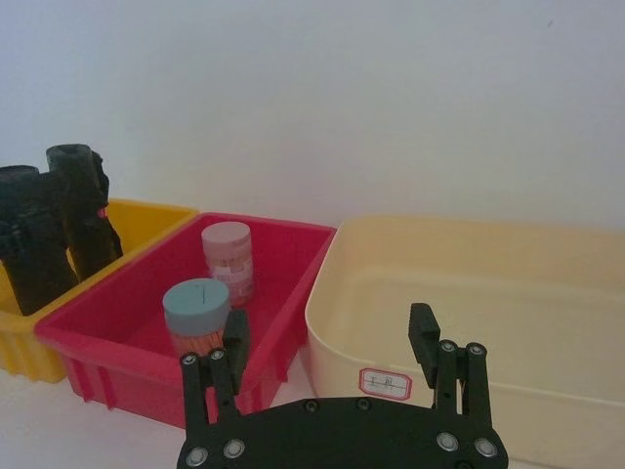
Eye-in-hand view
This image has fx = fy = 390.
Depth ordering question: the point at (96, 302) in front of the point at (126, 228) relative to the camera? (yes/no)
yes
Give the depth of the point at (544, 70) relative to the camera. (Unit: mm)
375
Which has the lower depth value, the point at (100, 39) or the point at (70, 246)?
point at (70, 246)
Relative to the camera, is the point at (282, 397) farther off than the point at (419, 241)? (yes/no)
no
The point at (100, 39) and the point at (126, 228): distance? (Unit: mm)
273
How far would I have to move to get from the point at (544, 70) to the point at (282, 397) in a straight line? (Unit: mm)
393
